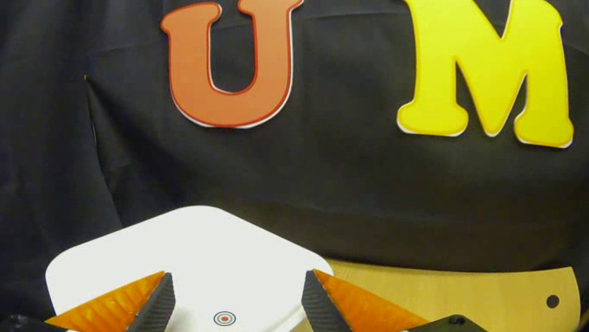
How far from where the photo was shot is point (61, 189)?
0.545 m

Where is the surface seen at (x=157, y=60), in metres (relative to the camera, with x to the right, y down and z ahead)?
(-0.289, -0.266, 0.508)

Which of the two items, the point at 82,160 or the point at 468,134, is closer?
the point at 468,134

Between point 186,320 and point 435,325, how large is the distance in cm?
14.4

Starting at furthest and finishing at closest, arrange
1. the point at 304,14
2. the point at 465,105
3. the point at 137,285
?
the point at 304,14 → the point at 465,105 → the point at 137,285

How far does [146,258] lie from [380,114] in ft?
1.241

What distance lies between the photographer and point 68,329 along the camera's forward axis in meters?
0.055

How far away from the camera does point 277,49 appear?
431 millimetres

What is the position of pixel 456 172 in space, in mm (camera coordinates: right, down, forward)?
(264, 11, 393)

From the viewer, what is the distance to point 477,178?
383 mm

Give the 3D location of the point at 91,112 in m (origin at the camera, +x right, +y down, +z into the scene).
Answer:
(-0.538, -0.168, 0.586)

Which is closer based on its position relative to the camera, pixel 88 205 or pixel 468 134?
pixel 468 134

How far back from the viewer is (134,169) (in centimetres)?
62.5

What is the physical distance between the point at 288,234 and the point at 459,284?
0.406 metres

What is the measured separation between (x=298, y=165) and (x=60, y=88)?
2.125 feet

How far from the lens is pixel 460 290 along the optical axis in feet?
1.476

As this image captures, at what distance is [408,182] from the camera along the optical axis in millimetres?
428

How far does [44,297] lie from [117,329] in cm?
86.6

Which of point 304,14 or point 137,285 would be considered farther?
point 304,14

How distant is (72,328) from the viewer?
0.062m

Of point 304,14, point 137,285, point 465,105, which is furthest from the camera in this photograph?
point 304,14

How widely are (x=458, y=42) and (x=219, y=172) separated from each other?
508 millimetres

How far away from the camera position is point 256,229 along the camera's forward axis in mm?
250
